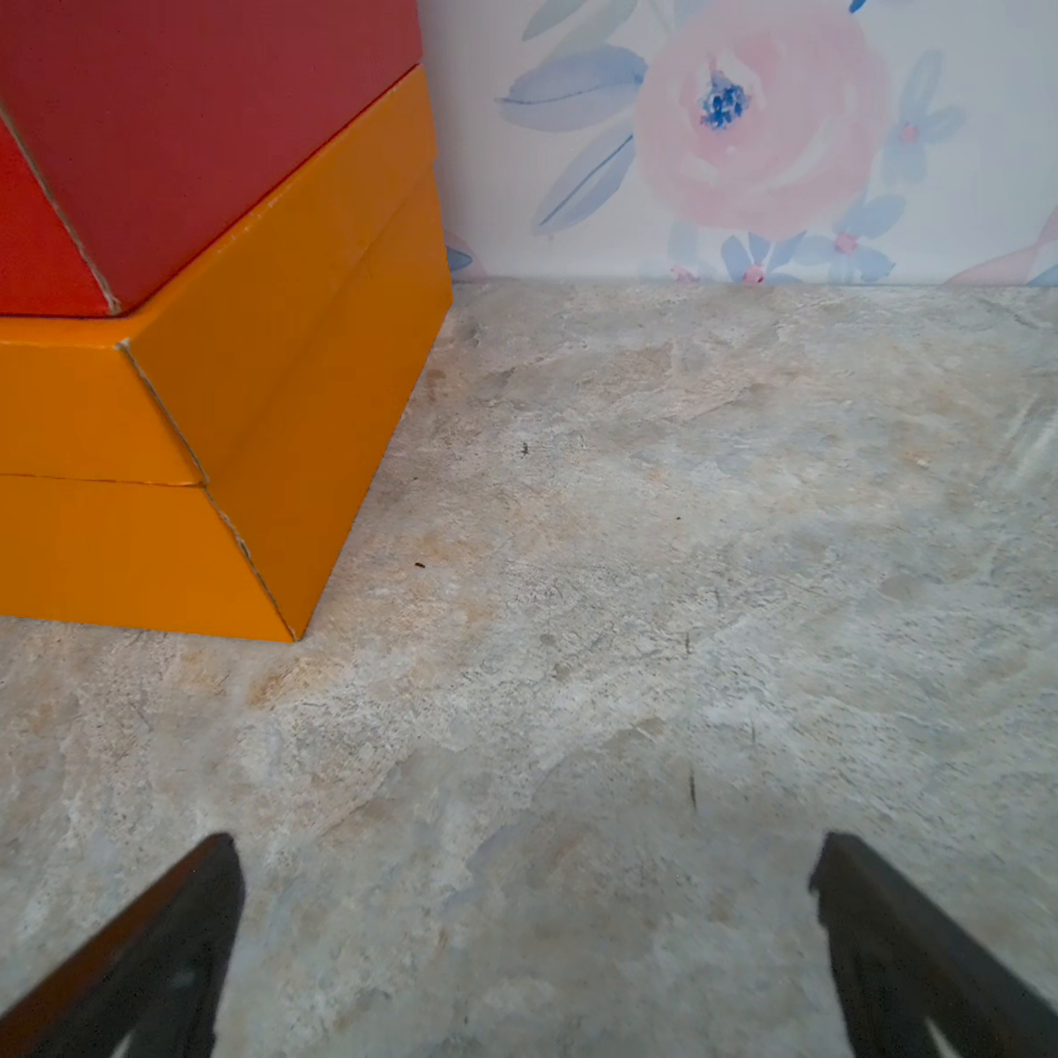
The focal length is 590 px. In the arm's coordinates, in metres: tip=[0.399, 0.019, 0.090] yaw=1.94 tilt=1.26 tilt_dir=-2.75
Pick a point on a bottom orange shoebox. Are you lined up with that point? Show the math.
Bottom orange shoebox: pixel (126, 472)
Where the gripper would land if lowered straight down: (563, 982)
Error right in the image: about -0.112 m
Error up in the image: about 0.090 m
Image right, in the arm's axes = (cos(yaw), sin(yaw)) = (cos(1.94), sin(1.94)) = (-0.361, 0.933)
Image up, in the arm's axes = (-sin(yaw), cos(yaw)) = (-0.933, -0.361)
Move = error right * image right + error up * image up = -0.112 * (-0.361, 0.933) + 0.090 * (-0.933, -0.361) = (-0.044, -0.137) m
Goal = tip + move = (0.399, 0.019) + (-0.044, -0.137) = (0.355, -0.118) m
Length of the move = sqrt((-0.044)^2 + (-0.137)^2) = 0.144 m
Lined up (within 0.02 m)? 0.144 >= 0.02, so no
